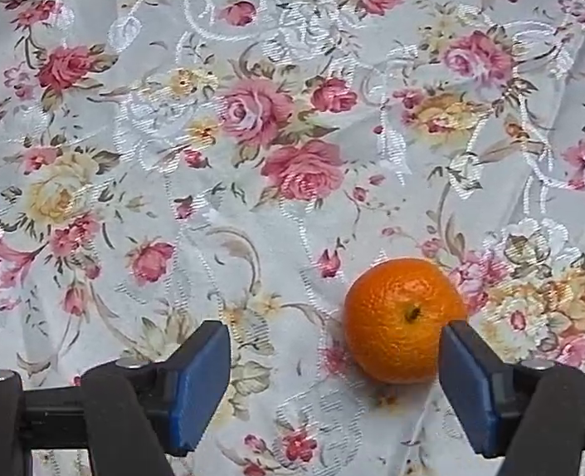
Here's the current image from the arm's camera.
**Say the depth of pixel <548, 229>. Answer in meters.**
0.221 m.

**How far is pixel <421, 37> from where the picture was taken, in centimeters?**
23.7 cm.

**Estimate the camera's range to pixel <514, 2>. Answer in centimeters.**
24.1 cm.

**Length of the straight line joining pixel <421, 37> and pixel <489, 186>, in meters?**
0.067 m.

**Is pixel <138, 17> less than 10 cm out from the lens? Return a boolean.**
False

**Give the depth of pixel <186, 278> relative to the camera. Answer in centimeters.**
21.7 cm.

